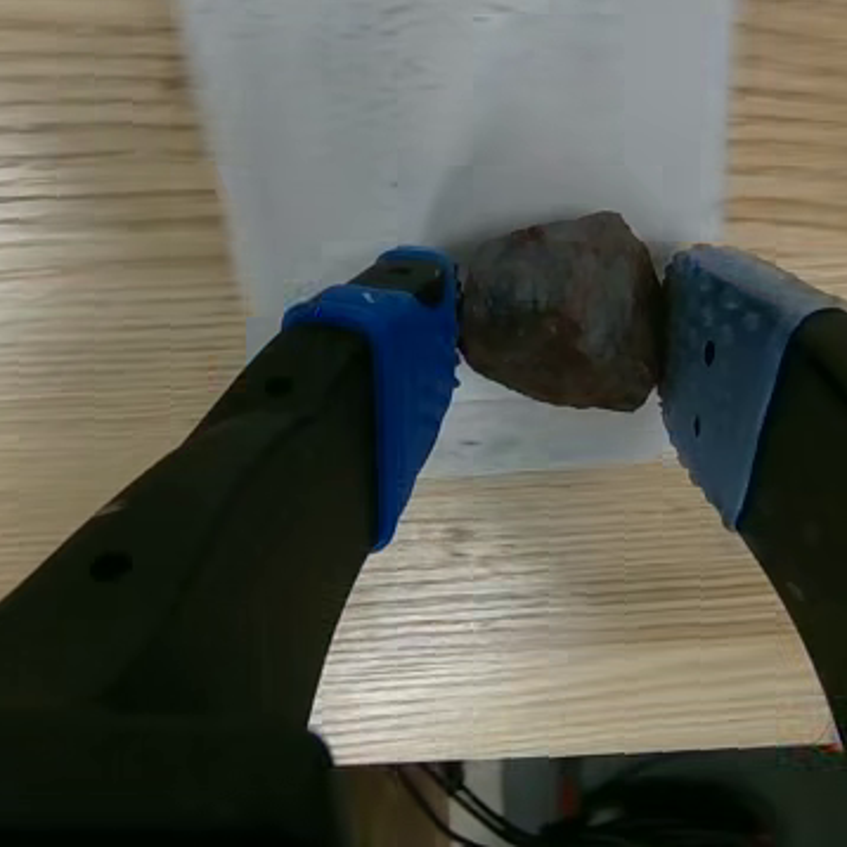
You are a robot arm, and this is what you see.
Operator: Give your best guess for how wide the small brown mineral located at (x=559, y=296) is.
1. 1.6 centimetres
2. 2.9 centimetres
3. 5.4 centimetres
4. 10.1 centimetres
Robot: 2
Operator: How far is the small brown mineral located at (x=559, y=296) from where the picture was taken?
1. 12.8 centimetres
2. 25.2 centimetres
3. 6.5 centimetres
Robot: 1
